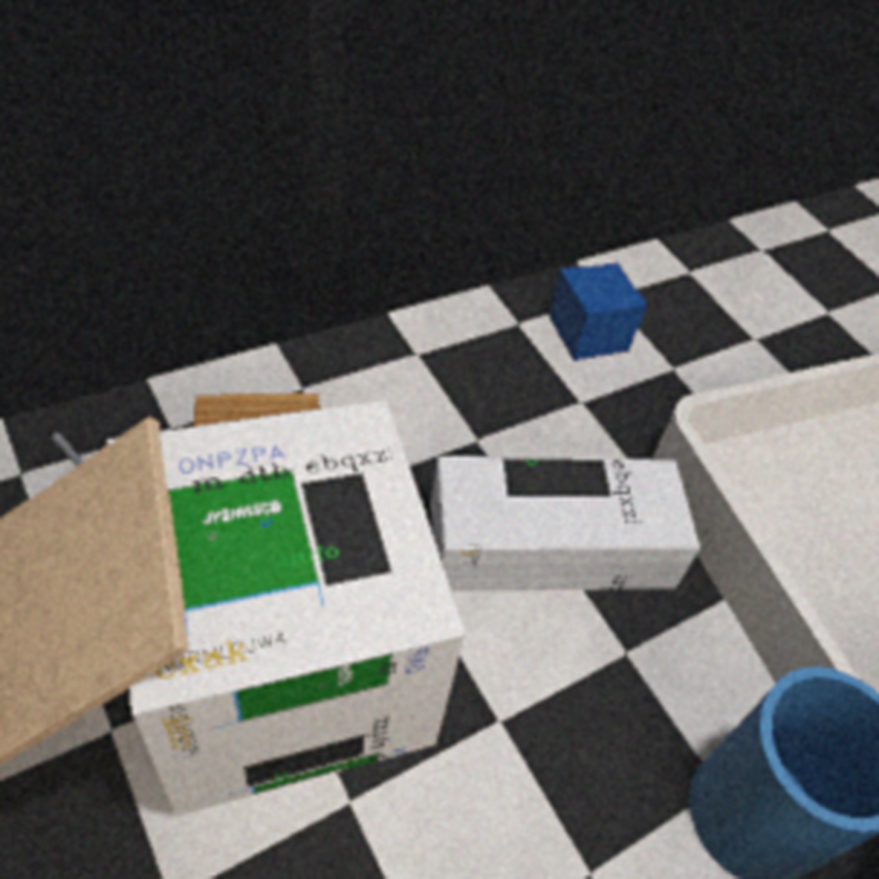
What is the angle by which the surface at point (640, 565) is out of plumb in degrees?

0°

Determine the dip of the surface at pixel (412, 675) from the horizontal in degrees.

90°

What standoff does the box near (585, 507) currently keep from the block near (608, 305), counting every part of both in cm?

8.2 cm

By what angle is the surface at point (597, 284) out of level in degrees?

0°

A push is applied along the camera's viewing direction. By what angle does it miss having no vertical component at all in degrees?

50°

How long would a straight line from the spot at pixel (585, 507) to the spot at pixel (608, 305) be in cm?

11.6 cm

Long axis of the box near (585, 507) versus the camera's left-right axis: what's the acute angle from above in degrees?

3°

